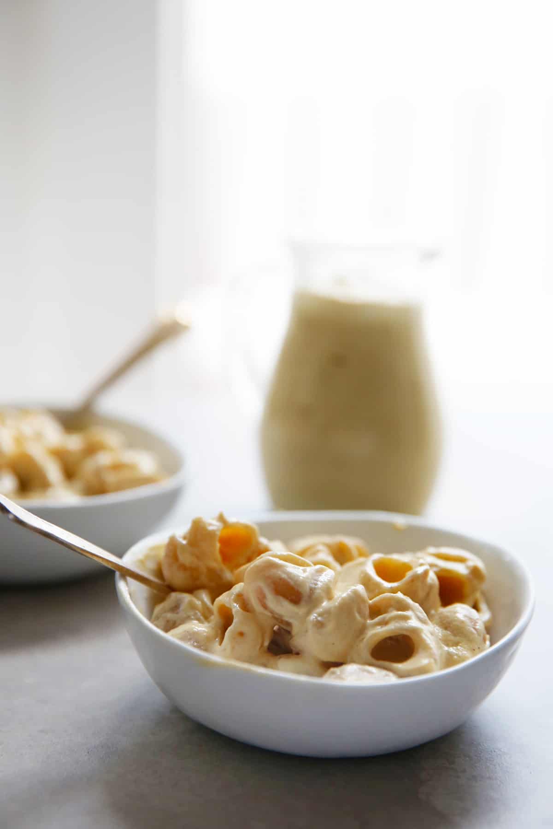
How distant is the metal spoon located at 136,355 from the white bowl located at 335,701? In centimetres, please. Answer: 37.4cm.
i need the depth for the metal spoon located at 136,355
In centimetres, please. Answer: 79.4cm.
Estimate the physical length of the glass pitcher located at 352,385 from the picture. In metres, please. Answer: 0.131m.
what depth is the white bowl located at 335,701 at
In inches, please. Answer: 18.0in.
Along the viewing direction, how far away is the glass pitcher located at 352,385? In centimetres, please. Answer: 69.0cm.
